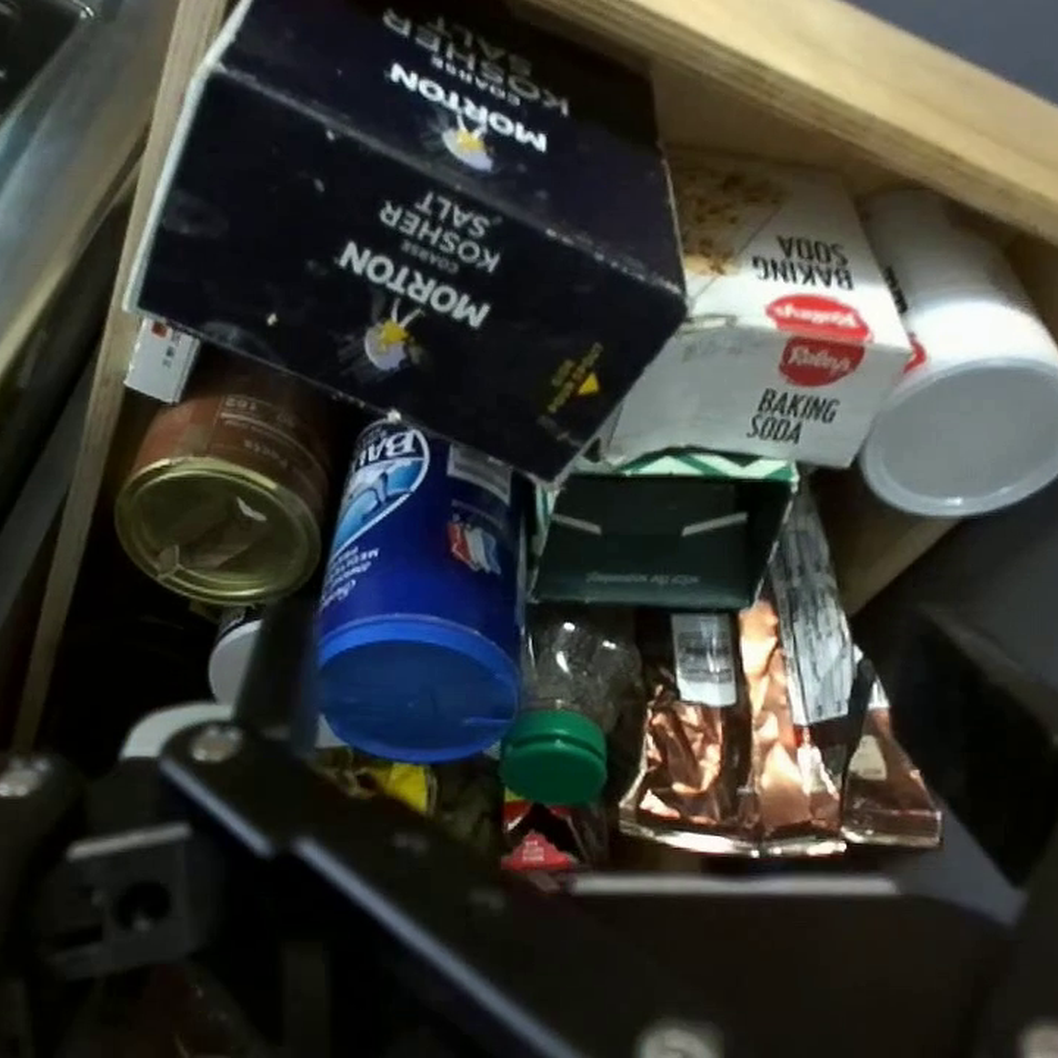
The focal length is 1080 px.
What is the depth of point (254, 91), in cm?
24.7
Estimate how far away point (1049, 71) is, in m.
0.474
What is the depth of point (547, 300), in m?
0.274
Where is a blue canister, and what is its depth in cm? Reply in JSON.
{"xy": [419, 604], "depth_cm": 34.2}
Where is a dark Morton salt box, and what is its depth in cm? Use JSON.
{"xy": [412, 235], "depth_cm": 26.4}
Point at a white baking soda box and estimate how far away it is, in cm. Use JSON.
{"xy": [761, 318], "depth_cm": 33.4}
